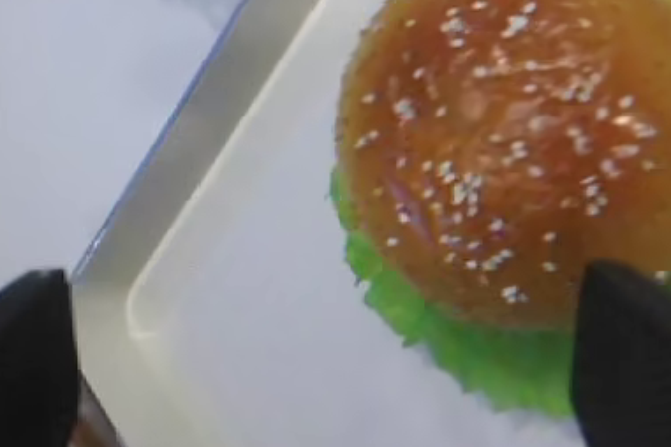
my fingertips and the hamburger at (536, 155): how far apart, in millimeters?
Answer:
76mm
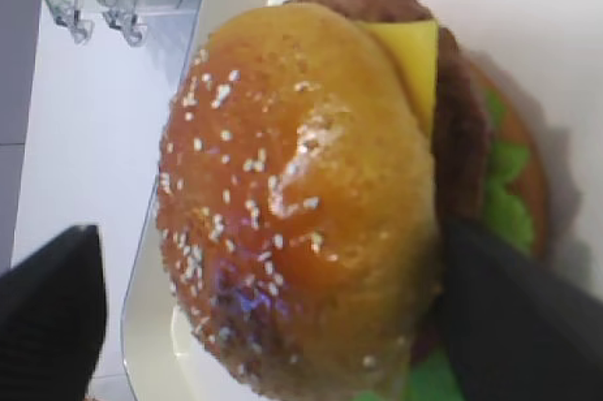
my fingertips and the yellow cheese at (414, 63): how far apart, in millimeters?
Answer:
53mm
